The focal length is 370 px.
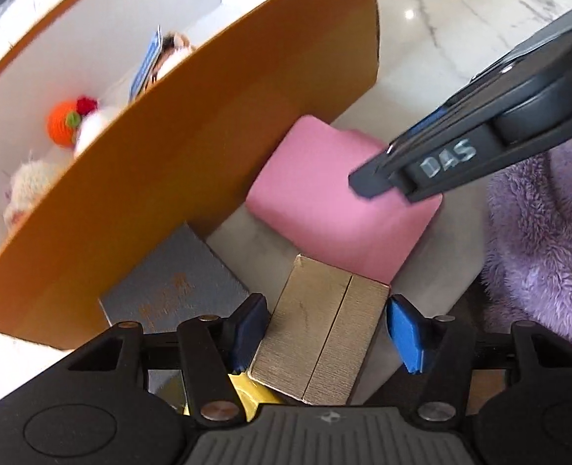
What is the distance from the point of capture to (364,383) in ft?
0.61

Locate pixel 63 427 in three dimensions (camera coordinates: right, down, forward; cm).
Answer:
(-4.2, 3.5, 5.2)

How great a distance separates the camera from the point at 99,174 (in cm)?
14.8

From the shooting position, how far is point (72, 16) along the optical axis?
24.3cm

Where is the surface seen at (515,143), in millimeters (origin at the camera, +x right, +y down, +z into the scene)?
(62, -24, 84)

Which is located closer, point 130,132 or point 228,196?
point 130,132

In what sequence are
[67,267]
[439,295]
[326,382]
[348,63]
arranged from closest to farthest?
[326,382] → [67,267] → [439,295] → [348,63]

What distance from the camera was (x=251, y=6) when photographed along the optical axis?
0.31 meters

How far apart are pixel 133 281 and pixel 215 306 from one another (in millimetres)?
60

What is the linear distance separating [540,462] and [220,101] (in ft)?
0.59

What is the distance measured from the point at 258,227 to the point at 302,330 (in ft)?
0.35

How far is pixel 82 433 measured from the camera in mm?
51

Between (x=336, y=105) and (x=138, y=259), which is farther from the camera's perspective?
(x=336, y=105)

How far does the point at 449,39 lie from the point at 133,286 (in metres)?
0.30

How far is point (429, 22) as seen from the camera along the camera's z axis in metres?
0.28

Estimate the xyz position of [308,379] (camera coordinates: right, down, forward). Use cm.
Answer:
(0.7, 5.6, 13.3)

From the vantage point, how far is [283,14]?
0.16 m

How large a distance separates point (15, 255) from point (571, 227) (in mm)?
264

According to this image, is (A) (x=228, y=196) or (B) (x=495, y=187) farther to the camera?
(A) (x=228, y=196)

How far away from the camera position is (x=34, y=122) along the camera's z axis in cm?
28.3

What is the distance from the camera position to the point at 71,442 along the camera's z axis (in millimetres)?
48

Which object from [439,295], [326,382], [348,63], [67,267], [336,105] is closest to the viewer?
[326,382]

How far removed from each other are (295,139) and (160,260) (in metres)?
0.11
